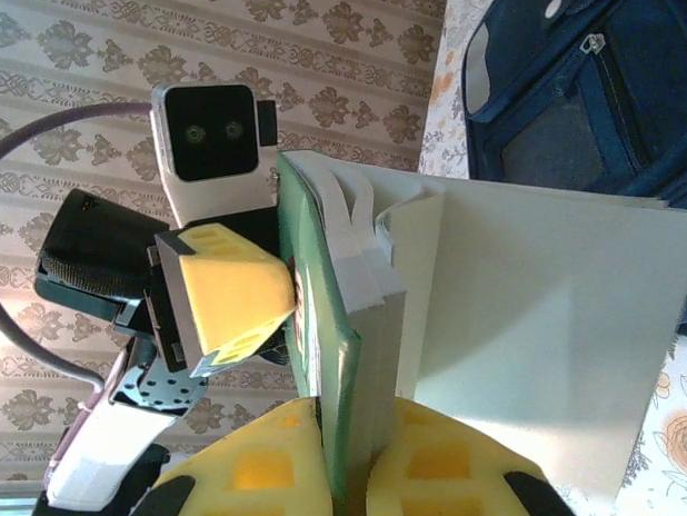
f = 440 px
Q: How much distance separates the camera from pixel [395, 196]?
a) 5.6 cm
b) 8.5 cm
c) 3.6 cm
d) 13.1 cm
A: d)
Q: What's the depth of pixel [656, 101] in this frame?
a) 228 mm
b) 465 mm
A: a)
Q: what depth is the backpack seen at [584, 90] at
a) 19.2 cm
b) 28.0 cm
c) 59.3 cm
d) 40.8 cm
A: b)
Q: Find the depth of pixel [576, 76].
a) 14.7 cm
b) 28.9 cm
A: b)
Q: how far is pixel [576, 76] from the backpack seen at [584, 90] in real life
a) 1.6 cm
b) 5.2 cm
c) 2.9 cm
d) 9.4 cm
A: a)
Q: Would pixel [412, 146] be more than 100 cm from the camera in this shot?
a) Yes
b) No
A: b)
